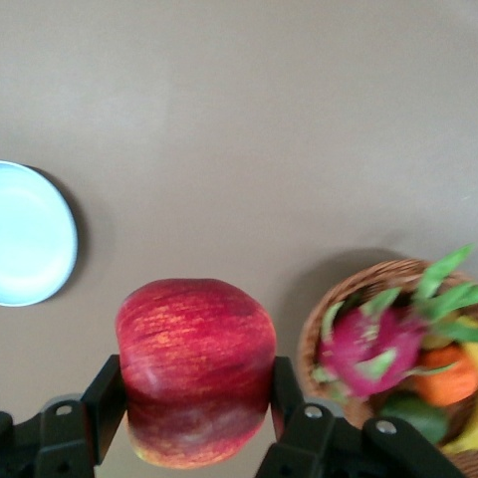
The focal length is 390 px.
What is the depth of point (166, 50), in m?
0.475
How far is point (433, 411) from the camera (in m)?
0.473
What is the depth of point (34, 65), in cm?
49.0
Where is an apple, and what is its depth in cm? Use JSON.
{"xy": [196, 339], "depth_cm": 11.7}
